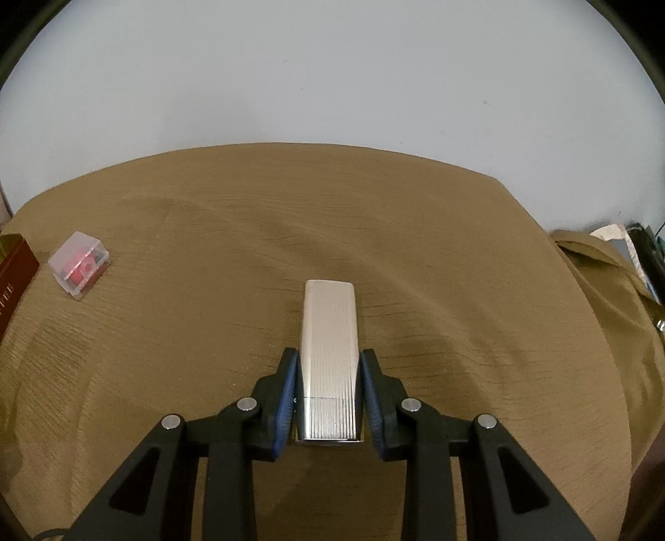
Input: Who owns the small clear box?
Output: The photo can't tell me that.
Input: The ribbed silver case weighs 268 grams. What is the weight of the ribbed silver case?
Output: The ribbed silver case weighs 268 grams.
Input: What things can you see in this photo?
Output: I can see a ribbed silver case between two black gripper fingers, a small clear box with something red inside, part of a dark red box, and brown cloth.
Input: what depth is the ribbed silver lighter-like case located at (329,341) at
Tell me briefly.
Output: Depth: 11.4cm.
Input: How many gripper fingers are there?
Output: Two.
